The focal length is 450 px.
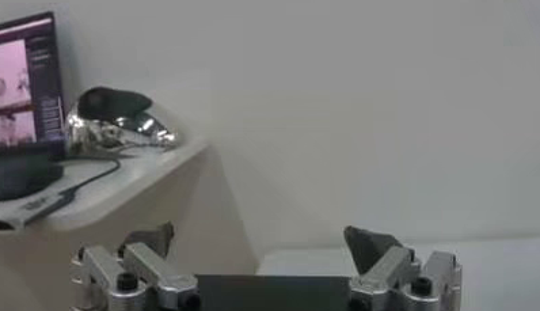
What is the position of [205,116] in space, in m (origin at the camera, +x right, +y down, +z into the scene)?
(-0.108, -0.066, 0.735)

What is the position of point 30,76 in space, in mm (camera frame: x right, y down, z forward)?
(-415, -136, 741)

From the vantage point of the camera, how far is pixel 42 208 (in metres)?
0.42

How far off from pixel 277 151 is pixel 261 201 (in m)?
0.09

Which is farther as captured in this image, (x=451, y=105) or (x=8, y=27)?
(x=8, y=27)

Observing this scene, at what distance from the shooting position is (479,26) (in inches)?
24.72

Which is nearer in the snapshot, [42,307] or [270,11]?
[270,11]

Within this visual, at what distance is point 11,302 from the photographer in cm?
90.8

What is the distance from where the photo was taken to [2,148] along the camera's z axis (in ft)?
2.51

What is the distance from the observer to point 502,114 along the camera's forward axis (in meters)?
0.65

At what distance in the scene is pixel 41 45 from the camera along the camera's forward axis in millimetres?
731

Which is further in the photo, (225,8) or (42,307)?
(42,307)

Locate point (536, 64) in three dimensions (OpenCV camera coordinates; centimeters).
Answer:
(36.8, -12.6, 62.6)

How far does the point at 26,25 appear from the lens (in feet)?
2.41

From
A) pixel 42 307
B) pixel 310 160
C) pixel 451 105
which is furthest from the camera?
pixel 42 307

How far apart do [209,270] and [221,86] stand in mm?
327

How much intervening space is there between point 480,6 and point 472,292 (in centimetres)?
38.0

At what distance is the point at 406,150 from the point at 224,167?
29.0 centimetres

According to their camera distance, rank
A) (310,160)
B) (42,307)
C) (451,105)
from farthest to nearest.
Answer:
(42,307) > (310,160) > (451,105)

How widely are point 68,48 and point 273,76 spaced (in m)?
0.37

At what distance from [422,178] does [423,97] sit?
0.12m

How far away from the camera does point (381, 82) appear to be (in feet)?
2.20

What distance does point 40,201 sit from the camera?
435 millimetres
